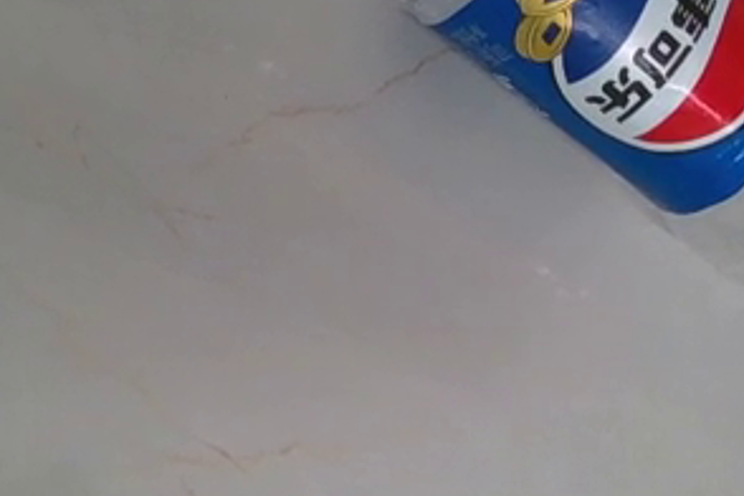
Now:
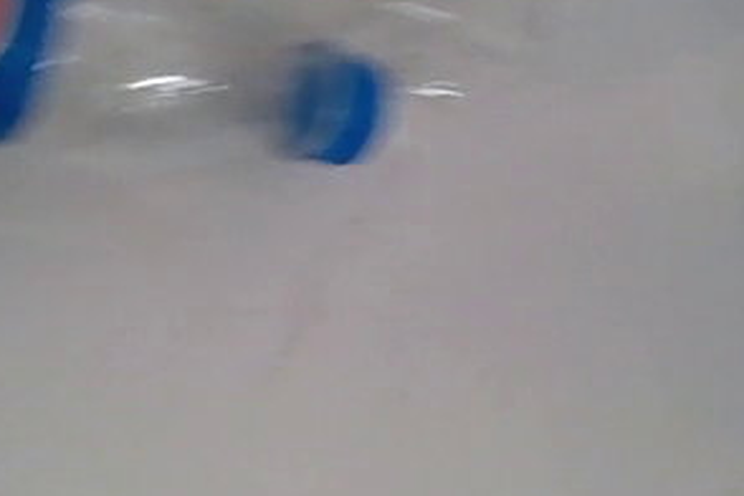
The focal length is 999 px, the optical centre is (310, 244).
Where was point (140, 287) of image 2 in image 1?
[701, 378]
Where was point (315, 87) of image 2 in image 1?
out of view
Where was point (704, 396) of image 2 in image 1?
out of view
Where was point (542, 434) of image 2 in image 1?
out of view
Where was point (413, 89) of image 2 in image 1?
out of view
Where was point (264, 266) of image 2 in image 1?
out of view
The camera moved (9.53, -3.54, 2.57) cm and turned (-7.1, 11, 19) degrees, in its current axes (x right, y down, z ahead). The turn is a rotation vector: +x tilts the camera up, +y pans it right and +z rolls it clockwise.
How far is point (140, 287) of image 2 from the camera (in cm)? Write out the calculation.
In image 1: (701, 378)
Lens distortion: small
Without the rotation = (701, 378) rotated by (7.1, -11, -19) degrees = (496, 155)
Shift in x = 496 − 140 = 356 px
Pixels from centre = 496 − 310 = 186 px
Depth = (focal length × move right − pixels from centre × move ahead) / shift = (999 × 9.53 − 186 × 2.57) / 356 = (9520.47 − 478.02) / 356 = 9042.45 / 356 = 25.4 cm
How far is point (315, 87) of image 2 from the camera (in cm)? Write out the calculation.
In image 1: out of view, so can't triangulate
Depth by eye ≈ 25.3 cm
